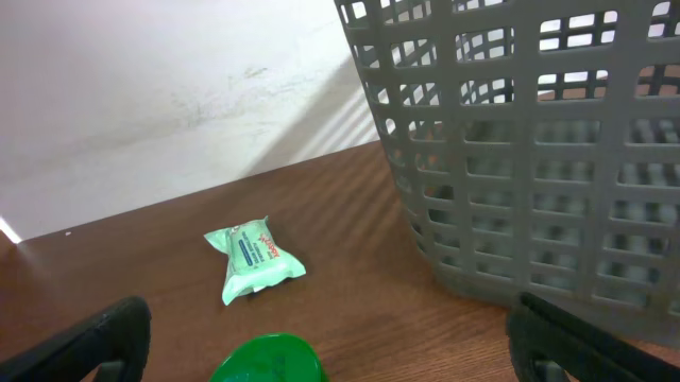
Comparing closeness to the camera, which of these claims is a mistake: the wipes packet at (260, 265) is nearer or the green-lidded jar is nearer? Answer: The wipes packet is nearer.
In 'the green-lidded jar is ___ the camera than the wipes packet at (260, 265)', which phrase, closer to or farther from, would make the sentence right? Answer: Closer to.
Reading the photo as a north-up map, which of the wipes packet at (260, 265) or the green-lidded jar would you reach first when walking in from its southern edge? Answer: The green-lidded jar.
In a top-to-bottom list of what's in the photo, would the wipes packet at (260, 265) be placed ahead of the green-lidded jar? Answer: Yes.
To set a sponge in the same half of the image as the part of the basket at (521, 88), should the robot put it in the left or right half? Answer: Right.
